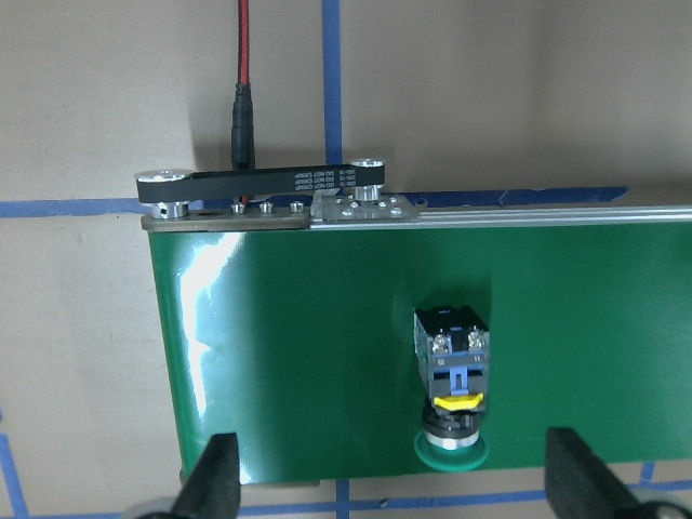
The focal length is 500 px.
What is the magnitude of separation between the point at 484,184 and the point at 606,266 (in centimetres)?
9.1

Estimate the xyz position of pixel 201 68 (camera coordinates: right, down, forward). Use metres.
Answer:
(-0.083, -0.109, 0.284)

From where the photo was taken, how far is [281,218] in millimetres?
241

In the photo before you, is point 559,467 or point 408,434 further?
point 408,434

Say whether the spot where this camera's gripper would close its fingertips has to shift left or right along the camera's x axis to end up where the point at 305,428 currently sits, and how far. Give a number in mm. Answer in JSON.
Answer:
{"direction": "left", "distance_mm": 36}

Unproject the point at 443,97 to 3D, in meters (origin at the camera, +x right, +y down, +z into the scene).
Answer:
(0.056, -0.097, 0.297)

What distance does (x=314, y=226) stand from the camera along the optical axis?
24.5 cm

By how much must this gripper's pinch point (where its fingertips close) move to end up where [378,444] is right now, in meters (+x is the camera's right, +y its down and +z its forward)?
(0.004, 0.044, 0.118)

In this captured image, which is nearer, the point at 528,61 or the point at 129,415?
the point at 528,61

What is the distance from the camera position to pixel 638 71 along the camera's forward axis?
30.0 centimetres

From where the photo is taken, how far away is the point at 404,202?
0.925 ft

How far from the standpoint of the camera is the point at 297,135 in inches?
11.73

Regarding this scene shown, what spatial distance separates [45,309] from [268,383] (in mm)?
167

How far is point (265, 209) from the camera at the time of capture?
0.818 feet

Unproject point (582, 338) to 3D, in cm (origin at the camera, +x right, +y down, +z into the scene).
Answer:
(12.4, 4.1, 26.6)

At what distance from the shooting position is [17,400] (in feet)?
1.12

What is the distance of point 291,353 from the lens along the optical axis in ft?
0.85

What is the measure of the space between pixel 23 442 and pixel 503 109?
393 millimetres

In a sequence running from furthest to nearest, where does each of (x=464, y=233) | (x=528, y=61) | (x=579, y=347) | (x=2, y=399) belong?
(x=2, y=399) → (x=528, y=61) → (x=579, y=347) → (x=464, y=233)

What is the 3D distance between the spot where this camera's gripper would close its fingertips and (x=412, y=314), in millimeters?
103

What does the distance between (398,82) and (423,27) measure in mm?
32

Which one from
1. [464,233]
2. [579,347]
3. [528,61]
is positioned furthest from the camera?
[528,61]

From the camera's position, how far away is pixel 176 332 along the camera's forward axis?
254mm

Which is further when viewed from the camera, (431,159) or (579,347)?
(431,159)

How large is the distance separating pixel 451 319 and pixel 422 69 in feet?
0.48

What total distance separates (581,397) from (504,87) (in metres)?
0.18

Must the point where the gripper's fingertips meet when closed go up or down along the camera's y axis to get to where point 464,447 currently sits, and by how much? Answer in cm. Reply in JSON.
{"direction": "down", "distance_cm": 4.0}
